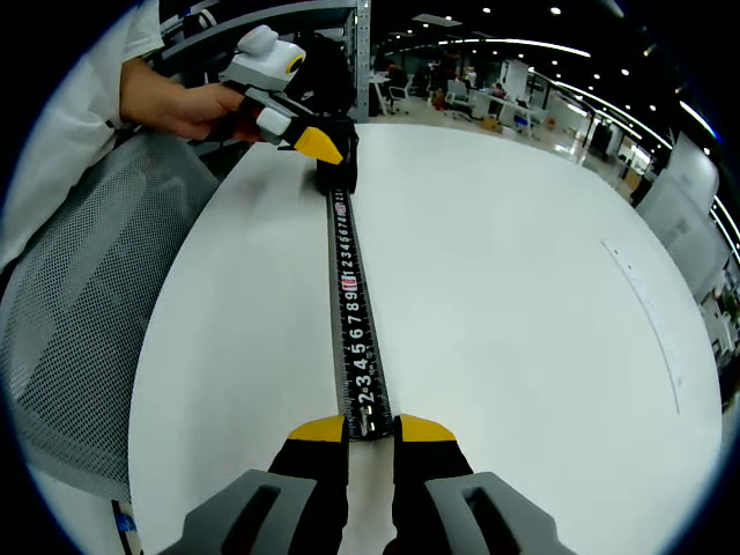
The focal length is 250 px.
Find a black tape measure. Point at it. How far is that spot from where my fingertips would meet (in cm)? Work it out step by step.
Where the fingertips would meet: pixel (380, 404), depth ≈ 12.5 cm
Black tape measure: pixel (368, 415), depth ≈ 11.6 cm
Ahead = object depth − fingertip depth = 11.6 − 12.5 = -0.9 cm
Right of the fingertips ≈ -0.7 cm
Down from the fingertips ≈ 0.2 cm
Straight-line distance = √(ahead² + right² + down²) = √((-0.9)² + (-0.7)² + 0.2²) = 1.2 cm
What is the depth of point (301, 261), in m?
0.195
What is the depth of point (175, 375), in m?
0.128
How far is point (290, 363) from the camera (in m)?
0.143
